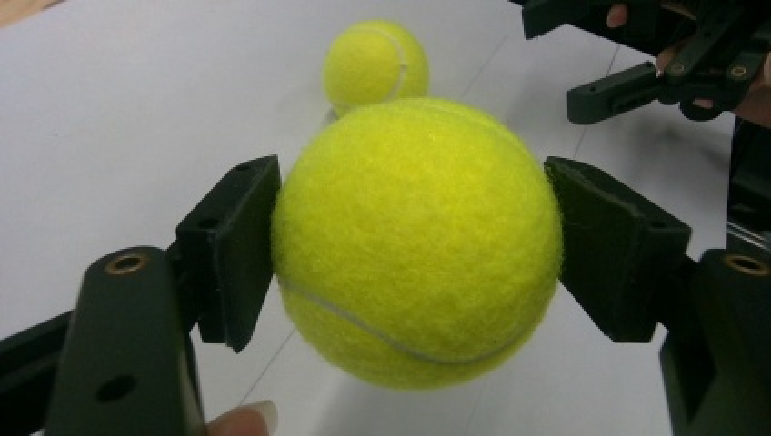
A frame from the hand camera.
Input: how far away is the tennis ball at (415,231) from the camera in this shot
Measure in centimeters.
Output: Roughly 5.9 cm from the viewpoint.
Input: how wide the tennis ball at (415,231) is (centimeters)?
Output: 5.3 cm wide.
